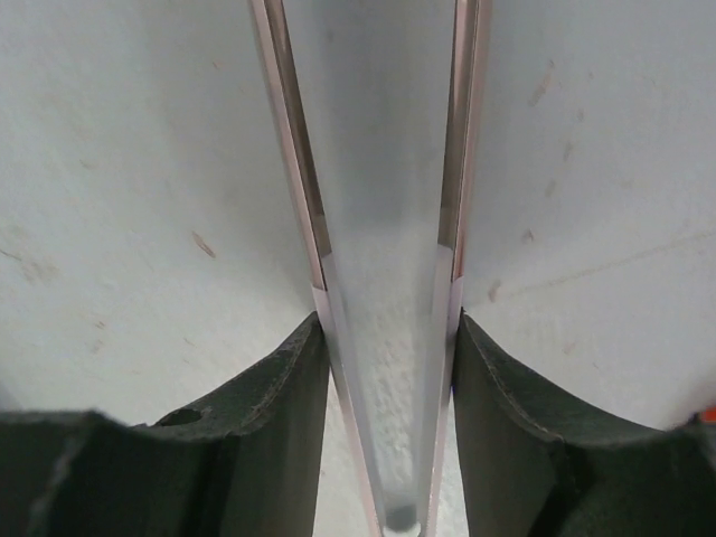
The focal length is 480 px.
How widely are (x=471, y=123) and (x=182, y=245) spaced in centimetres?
8.9

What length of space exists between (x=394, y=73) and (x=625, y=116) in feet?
0.210

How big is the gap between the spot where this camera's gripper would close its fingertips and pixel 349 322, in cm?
1.4

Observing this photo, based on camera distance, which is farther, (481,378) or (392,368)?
(392,368)

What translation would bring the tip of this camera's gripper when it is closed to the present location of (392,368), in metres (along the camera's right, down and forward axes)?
(0.001, 0.017, 0.014)

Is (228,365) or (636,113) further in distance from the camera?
(228,365)

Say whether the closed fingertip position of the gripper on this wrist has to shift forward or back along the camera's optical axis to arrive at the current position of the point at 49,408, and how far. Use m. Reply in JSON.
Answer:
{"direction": "forward", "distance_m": 0.029}

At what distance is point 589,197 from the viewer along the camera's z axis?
5.33 inches

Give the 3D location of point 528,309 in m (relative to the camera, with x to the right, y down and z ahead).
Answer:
(0.056, 0.013, 0.153)

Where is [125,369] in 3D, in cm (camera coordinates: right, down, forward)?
(-7.6, 3.3, 16.5)

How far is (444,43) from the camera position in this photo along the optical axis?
118 mm

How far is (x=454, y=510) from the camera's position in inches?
7.76

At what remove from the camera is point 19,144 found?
13.2 cm

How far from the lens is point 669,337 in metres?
0.158

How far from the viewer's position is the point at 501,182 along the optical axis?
0.134m

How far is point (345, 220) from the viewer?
0.140 metres

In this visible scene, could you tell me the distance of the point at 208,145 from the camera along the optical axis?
0.430 ft

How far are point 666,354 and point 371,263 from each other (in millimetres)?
110

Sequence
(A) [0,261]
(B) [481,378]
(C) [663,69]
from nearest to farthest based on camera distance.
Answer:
(B) [481,378] → (C) [663,69] → (A) [0,261]

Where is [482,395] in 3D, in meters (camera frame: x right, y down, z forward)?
(0.024, 0.024, 0.090)

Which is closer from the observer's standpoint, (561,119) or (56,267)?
(561,119)

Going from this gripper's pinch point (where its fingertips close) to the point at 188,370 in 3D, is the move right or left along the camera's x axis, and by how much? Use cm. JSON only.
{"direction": "left", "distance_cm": 6.7}

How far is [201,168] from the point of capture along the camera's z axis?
0.134 m

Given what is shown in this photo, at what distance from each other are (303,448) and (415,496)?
0.118 metres

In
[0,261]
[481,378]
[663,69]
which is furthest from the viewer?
[0,261]

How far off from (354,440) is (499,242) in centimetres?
9.0
